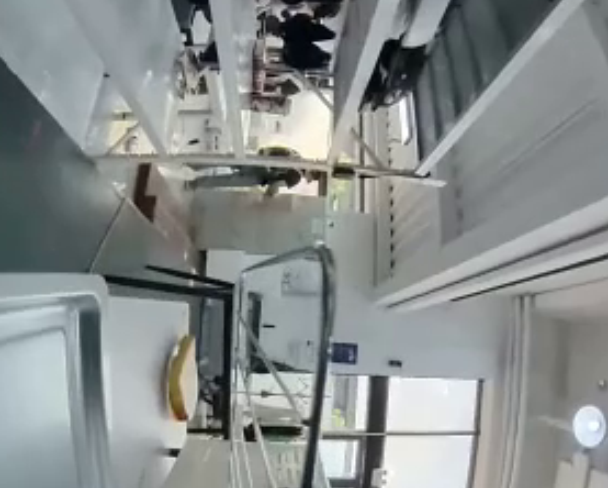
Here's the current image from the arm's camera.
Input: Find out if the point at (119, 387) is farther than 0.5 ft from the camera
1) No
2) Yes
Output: 2
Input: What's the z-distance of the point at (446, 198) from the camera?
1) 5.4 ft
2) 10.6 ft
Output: 2
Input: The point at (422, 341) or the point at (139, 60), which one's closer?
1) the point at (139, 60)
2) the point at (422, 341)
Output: 1
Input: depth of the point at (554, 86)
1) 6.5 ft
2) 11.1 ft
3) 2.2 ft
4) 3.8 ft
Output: 1
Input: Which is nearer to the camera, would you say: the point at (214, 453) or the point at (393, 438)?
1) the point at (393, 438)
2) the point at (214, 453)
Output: 2
